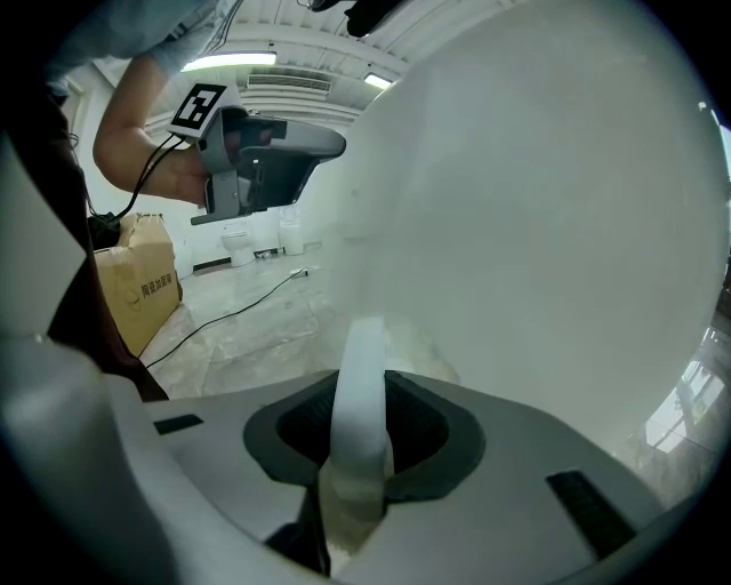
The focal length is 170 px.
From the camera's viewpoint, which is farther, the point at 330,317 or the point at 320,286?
the point at 320,286

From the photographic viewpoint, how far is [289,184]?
189 mm

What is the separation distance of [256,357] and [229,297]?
70.1cm

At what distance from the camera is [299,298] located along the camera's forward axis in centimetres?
87.3

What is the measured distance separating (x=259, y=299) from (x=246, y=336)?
0.37 metres

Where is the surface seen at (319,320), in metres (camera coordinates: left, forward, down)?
(0.188, 0.662, 0.135)

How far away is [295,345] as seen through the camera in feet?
1.67

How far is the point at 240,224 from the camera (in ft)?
7.72

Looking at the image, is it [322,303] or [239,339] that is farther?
[322,303]

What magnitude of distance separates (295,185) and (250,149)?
72 millimetres

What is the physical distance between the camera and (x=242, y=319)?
650 millimetres

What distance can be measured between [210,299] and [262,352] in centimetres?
77.1

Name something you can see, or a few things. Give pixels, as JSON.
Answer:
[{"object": "bathtub", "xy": [548, 230]}]

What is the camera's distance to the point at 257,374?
0.38 metres

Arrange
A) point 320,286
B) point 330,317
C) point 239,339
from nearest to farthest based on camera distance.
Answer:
point 239,339, point 330,317, point 320,286

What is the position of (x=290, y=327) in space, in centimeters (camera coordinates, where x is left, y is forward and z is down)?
(28.7, 61.1, 15.5)

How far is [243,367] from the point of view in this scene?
397 mm

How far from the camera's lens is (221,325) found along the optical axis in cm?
59.8
